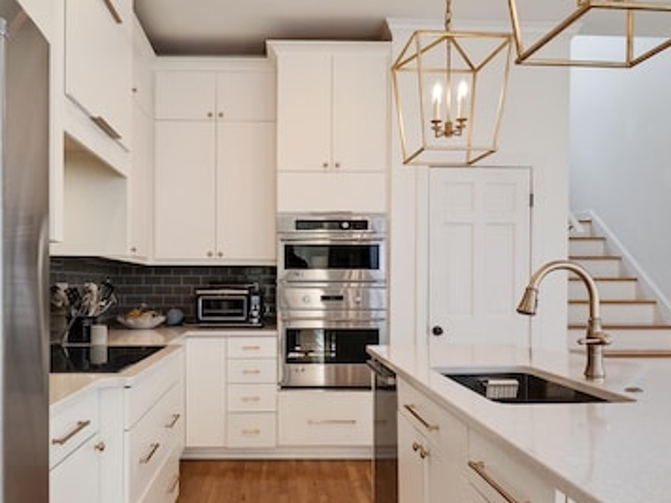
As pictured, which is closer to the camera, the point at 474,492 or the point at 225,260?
the point at 474,492

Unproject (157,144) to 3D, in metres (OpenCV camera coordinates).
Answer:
(-1.19, -0.71, 4.03)

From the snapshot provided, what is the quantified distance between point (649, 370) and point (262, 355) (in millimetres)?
2313

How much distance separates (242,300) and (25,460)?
9.84ft

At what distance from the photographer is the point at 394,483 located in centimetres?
231

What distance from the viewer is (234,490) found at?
328 cm

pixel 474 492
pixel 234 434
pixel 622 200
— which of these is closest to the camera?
pixel 474 492

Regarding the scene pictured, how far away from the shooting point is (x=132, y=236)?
3.27 meters

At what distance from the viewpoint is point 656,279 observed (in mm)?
4783

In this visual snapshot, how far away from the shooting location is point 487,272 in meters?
3.95

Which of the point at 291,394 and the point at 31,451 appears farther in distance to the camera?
the point at 291,394

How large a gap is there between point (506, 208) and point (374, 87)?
3.74 feet

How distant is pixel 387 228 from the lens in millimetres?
3925

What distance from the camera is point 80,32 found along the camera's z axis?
2.07m

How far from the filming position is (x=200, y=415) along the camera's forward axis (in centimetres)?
373

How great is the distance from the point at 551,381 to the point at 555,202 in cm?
228

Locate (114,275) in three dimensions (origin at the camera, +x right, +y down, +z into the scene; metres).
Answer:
(-1.53, 0.17, 4.08)

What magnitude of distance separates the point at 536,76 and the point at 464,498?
3.24m

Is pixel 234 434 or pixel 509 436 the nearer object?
pixel 509 436

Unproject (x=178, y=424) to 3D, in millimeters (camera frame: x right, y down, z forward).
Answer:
(-845, 930, 3141)

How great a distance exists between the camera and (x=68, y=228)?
2.99 metres

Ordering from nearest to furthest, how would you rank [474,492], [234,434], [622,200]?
[474,492]
[234,434]
[622,200]

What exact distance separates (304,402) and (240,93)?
2086mm
